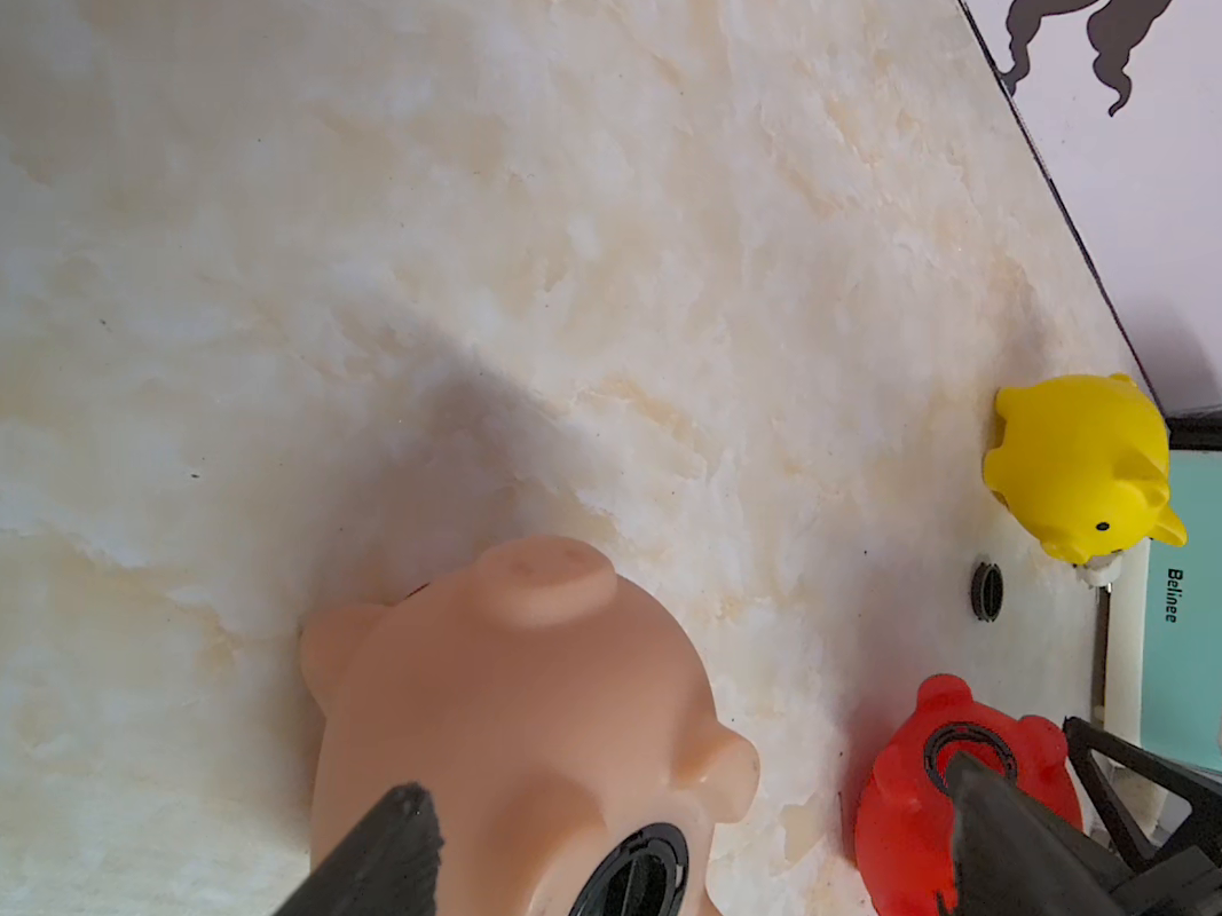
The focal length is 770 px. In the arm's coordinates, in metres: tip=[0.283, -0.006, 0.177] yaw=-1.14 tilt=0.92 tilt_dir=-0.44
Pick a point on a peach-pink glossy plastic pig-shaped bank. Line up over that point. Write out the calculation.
Peach-pink glossy plastic pig-shaped bank: pixel (521, 691)
Where the gripper would land: (262, 622)
Offset right in the image ≈ 0.027 m
Offset up in the image ≈ -0.006 m
Image right, in the arm's axes = (cos(yaw), sin(yaw)) = (cos(-1.14), sin(-1.14)) = (0.418, -0.909)
Image up, in the arm's axes = (-sin(yaw), cos(yaw)) = (0.909, 0.418)
Move = offset right × image right + offset up × image up = 0.027 × (0.418, -0.909) + (-0.006) × (0.909, 0.418) = (0.006, -0.027) m
Target = tip + move = (0.283, -0.006) + (0.006, -0.027) = (0.289, -0.033) m
Length of the move = √(0.006² + (-0.027)²) = 0.028 m
Lined up to begin with (within 0.02 m)? 0.028 ≥ 0.02, so no
